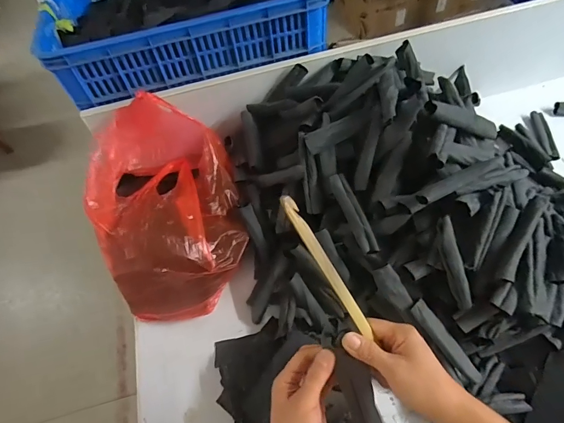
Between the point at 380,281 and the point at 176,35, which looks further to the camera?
the point at 176,35

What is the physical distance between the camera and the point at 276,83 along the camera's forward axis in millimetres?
815

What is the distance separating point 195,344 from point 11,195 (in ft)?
5.82

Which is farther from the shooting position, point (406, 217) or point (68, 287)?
point (68, 287)

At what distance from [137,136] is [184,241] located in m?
0.30

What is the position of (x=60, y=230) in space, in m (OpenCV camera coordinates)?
(-1.143, 0.098, 1.889)

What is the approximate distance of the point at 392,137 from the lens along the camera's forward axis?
2.042 ft

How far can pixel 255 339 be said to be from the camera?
703mm

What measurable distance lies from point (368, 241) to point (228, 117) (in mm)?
466

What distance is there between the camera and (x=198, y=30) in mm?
733

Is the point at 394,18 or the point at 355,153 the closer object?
the point at 355,153

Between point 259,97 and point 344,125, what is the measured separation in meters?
0.28

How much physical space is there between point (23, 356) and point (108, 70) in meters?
1.62

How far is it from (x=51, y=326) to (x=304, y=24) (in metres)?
1.80

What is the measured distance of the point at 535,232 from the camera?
0.58 meters

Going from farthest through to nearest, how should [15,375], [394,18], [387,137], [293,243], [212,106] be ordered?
[394,18] → [15,375] → [212,106] → [293,243] → [387,137]

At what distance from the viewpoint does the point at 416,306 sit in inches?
24.00

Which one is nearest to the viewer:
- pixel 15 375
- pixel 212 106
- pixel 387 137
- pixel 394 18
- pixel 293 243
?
pixel 387 137

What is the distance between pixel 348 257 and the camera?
68.6 centimetres

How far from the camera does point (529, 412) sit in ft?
1.97

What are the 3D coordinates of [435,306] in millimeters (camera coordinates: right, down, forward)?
(267, 165, 638)

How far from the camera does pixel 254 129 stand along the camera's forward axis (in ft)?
2.59

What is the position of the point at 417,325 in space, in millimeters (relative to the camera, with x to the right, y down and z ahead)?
(226, 190, 611)
